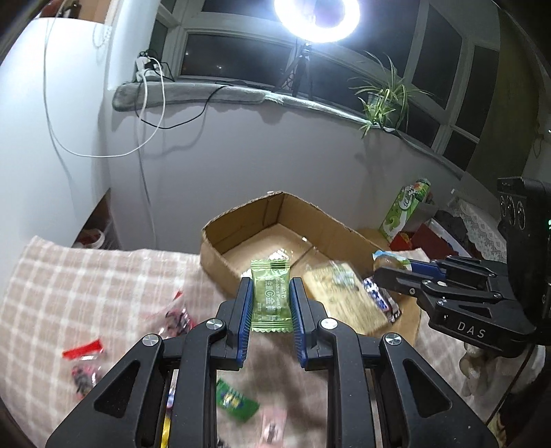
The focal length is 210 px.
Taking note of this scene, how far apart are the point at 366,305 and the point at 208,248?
0.18 m

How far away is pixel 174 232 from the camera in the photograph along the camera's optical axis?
69.1 cm

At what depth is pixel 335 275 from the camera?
0.23m

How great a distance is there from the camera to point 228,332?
7.5 cm

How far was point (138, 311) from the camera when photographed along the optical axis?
0.602ft

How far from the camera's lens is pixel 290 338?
0.20 meters

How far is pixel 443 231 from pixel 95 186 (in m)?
1.26

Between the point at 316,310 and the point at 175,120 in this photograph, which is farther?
the point at 175,120

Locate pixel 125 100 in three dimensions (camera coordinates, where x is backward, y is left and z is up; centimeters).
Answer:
(-37.4, 37.9, 33.4)

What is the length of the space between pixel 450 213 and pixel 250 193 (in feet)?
3.60

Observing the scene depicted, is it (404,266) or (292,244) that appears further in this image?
(292,244)

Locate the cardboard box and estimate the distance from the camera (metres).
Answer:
(261, 220), 0.320 metres

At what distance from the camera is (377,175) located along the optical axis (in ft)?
2.31

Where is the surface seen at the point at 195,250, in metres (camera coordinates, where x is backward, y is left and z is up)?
(-0.761, 0.289, -0.079)

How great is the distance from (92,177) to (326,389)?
0.67 m

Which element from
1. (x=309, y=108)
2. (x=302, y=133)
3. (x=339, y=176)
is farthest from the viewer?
(x=339, y=176)

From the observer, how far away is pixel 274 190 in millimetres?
667

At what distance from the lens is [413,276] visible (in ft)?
0.41
